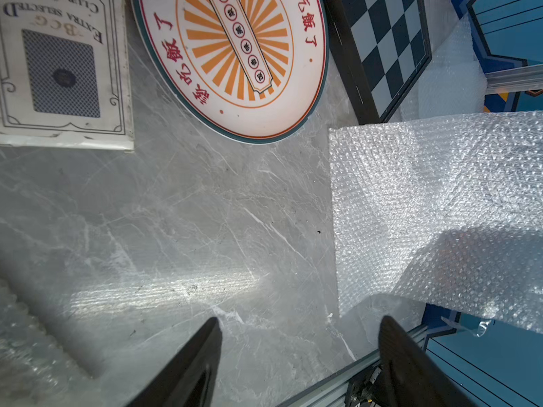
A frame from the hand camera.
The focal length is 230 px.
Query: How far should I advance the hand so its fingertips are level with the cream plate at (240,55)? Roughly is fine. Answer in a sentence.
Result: For the fingertips to be even with the cream plate at (240,55), the arm must advance 18 cm.
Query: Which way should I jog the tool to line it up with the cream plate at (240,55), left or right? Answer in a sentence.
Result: The lateral correction needed for the cream plate at (240,55) is to the left.
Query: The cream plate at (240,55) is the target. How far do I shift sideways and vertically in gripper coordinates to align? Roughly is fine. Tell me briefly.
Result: It's 6 cm to the left and 10 cm up.
